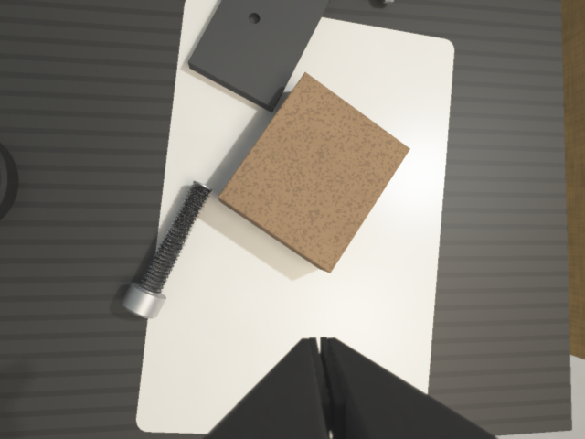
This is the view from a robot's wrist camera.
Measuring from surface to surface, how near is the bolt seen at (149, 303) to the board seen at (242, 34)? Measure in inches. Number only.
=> 3.5
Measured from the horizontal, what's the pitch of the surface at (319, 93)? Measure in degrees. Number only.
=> 0
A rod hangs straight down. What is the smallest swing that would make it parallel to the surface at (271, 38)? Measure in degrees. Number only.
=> 90
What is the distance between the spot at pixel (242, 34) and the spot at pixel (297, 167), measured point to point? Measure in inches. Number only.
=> 5.3
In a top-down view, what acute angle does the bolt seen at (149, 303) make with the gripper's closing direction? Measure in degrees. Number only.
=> 63
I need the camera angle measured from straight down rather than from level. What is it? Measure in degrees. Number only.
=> 9
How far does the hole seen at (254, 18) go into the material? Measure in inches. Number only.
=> 0.3
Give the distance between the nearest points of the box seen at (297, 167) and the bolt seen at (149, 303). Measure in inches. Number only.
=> 0.3
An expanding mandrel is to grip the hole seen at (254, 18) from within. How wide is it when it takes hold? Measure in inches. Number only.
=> 0.4
